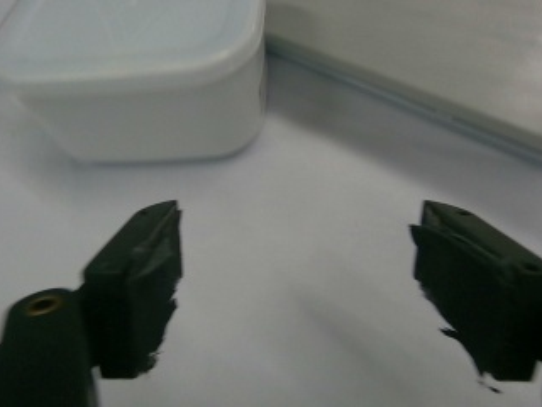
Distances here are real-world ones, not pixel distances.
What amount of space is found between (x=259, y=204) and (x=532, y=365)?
13.2 cm

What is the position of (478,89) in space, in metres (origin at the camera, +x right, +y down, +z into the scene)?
(0.111, -0.061, 0.196)

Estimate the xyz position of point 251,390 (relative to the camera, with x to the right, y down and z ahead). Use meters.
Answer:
(-0.008, 0.072, 0.142)

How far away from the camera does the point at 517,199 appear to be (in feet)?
0.577

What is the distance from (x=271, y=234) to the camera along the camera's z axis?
0.177 m

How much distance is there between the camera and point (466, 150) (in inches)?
7.64

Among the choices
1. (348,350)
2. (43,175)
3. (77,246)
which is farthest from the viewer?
(43,175)

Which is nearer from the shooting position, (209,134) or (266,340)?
(266,340)

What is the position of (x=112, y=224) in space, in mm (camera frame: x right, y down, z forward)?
(-81, 11, 188)

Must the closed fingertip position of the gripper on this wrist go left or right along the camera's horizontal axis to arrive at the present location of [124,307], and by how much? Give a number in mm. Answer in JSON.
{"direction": "left", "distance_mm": 34}

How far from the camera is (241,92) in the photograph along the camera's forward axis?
0.168m

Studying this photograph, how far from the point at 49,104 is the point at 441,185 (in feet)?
0.617

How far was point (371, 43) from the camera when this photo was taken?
22.5 centimetres

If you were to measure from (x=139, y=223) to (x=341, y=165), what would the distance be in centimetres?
13.3

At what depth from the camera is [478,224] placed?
86 millimetres

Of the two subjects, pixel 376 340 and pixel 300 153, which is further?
pixel 300 153

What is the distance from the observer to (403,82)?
0.670 feet

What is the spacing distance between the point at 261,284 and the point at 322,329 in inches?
1.29

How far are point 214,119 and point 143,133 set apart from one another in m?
0.037

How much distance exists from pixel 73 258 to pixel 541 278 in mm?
184

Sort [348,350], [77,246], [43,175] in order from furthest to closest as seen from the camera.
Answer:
[43,175] > [77,246] > [348,350]

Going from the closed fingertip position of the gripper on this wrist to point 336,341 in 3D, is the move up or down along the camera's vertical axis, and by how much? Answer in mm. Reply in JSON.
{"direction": "down", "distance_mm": 49}

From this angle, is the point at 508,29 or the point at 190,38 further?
the point at 508,29

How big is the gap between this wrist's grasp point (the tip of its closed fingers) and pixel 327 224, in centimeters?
6.8

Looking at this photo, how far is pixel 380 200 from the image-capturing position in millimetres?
182

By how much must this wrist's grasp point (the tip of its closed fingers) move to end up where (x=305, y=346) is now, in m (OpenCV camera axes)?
(0.006, 0.051, 0.036)

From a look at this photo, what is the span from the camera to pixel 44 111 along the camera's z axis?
0.167 meters
